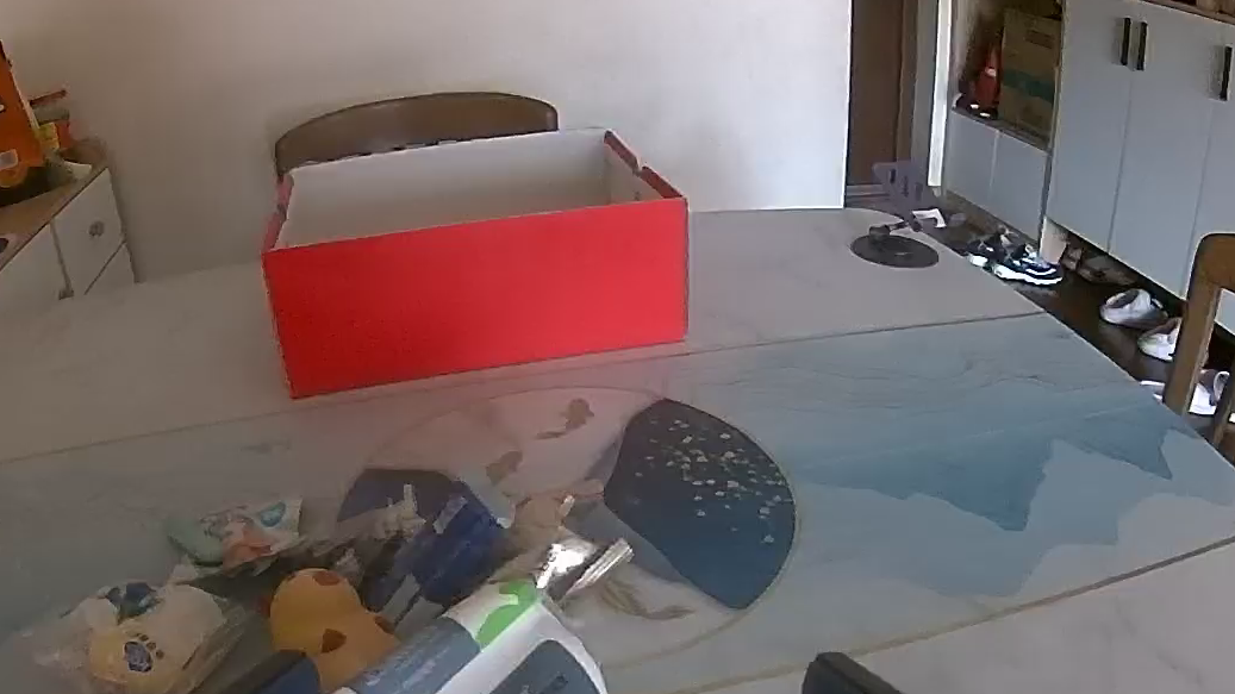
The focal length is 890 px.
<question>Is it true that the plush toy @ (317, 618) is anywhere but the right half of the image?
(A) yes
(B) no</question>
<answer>A</answer>
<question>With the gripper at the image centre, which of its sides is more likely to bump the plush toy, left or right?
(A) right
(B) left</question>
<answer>B</answer>
